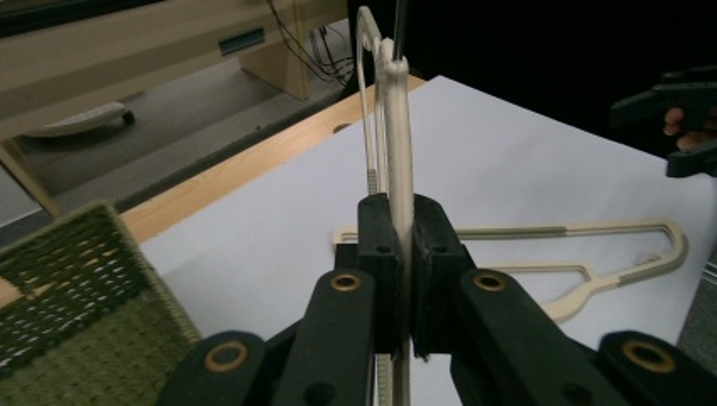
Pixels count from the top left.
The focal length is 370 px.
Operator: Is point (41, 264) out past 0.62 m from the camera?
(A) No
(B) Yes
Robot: A
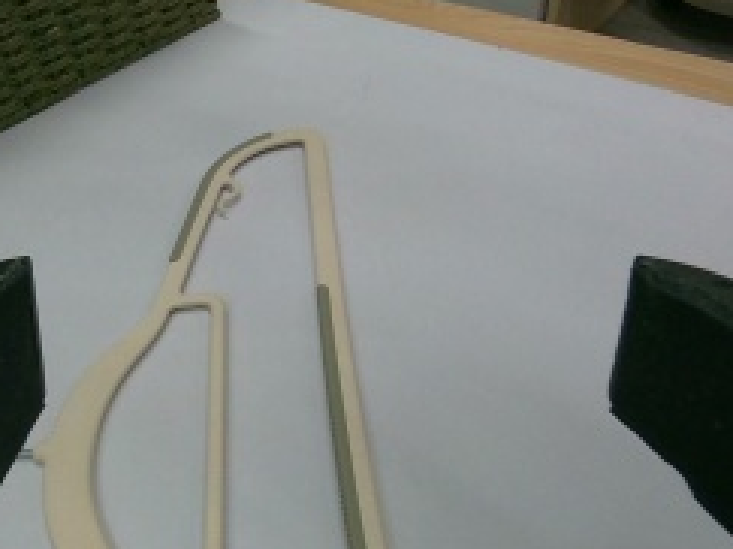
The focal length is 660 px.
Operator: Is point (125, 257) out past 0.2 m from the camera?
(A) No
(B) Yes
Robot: B
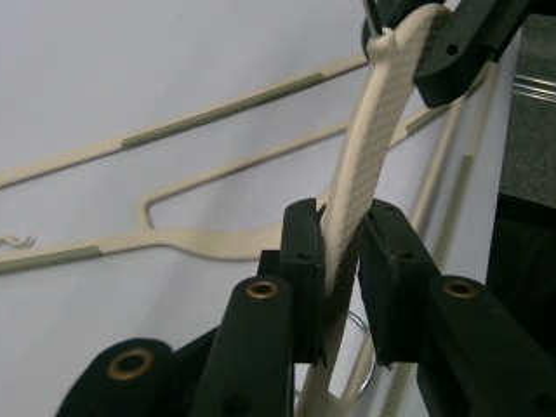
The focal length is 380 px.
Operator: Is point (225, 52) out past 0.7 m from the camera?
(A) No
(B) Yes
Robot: A
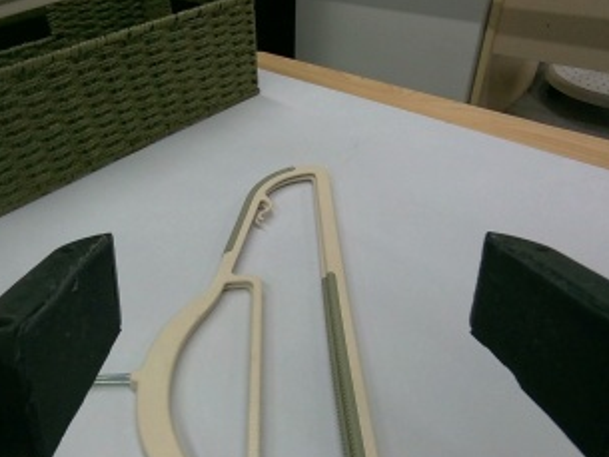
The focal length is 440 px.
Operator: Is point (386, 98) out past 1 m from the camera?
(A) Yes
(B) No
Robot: B
